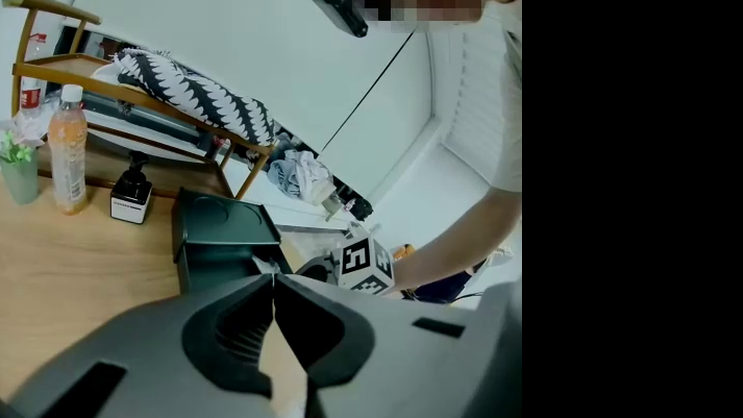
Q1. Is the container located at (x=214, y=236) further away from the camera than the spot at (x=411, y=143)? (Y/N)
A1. N

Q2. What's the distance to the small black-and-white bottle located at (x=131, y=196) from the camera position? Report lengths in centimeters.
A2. It's 25.3 cm away.

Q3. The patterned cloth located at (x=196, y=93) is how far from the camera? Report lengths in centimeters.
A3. 23.7 cm.

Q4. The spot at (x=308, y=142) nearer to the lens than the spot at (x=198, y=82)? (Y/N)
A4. N

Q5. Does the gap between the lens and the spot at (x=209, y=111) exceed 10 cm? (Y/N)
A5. Y

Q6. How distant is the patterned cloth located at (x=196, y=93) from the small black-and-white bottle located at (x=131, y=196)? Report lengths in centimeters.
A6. Approximately 22.3 cm.

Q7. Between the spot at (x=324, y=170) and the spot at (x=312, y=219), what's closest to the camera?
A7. The nearer one is the spot at (x=324, y=170).

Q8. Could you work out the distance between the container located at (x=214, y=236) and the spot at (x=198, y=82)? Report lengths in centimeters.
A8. That's roughly 30.2 cm.

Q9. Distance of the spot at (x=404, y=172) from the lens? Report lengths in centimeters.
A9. It's about 193.7 cm away.

